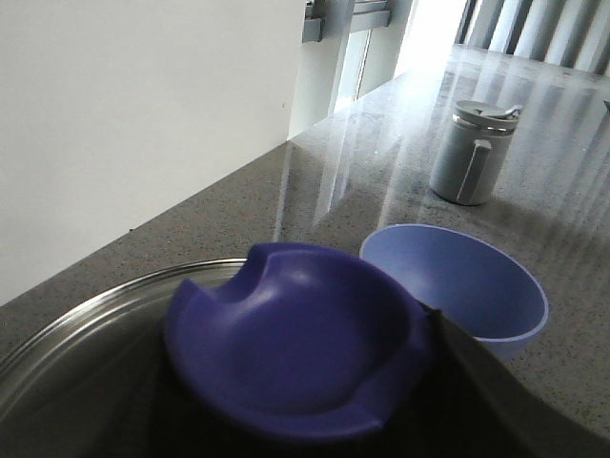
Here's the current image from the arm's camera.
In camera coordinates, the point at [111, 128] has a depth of 39 cm.
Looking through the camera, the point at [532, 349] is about 42 cm away.
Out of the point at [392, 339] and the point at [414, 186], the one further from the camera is the point at [414, 186].
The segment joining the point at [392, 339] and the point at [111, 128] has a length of 35 cm.
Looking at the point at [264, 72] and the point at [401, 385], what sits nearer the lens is the point at [401, 385].
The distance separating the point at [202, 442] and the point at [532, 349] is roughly 40 cm.
